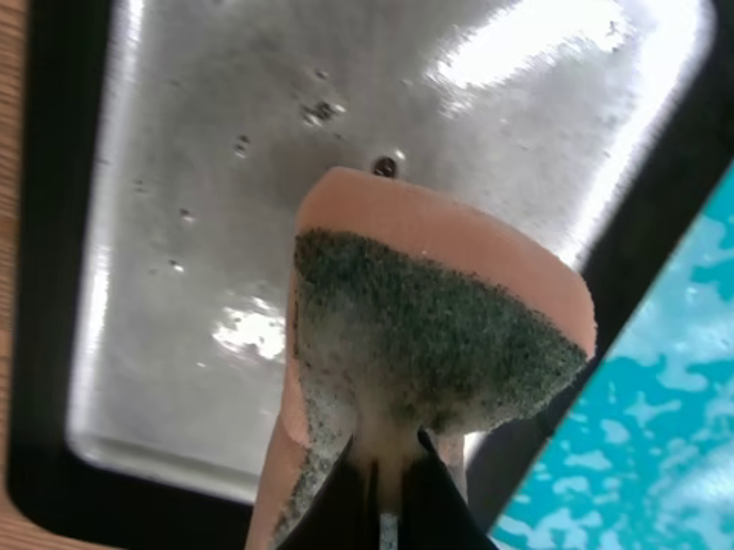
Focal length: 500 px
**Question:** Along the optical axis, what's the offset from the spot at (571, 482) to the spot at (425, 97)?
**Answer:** -7.5 cm

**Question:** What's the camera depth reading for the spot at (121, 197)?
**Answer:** 18.0 cm

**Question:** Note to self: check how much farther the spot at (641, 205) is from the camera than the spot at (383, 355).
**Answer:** 7.3 cm

